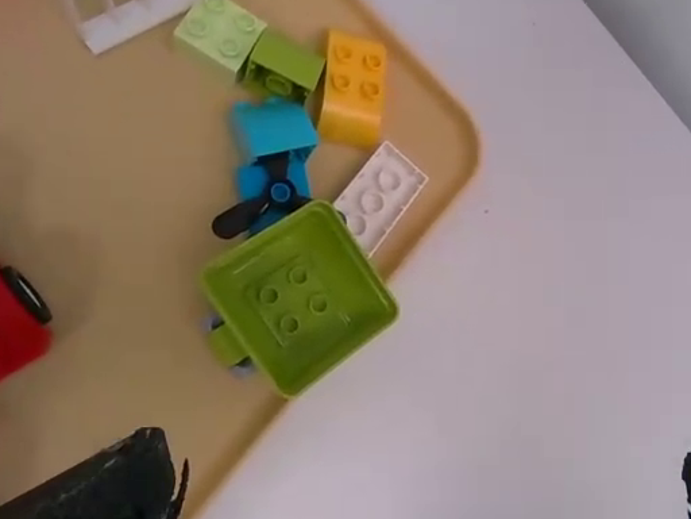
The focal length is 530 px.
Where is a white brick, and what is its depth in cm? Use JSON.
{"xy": [382, 198], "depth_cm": 28.3}
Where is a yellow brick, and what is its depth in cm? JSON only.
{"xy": [352, 87], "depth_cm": 27.6}
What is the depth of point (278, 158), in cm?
25.1
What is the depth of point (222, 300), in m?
0.213
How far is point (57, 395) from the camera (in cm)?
22.1
